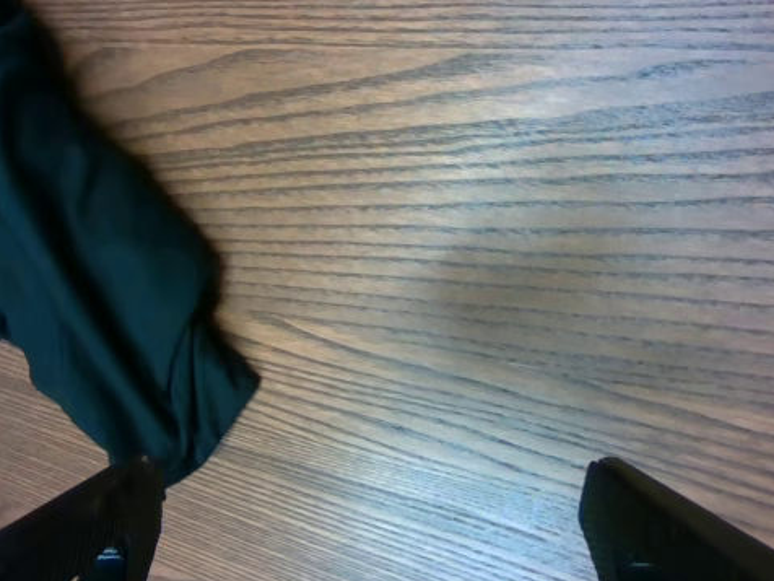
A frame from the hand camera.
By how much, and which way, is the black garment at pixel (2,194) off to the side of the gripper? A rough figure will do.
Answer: left: 17 cm
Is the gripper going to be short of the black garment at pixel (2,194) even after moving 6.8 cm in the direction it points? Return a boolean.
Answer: true
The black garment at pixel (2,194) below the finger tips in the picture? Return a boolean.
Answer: false
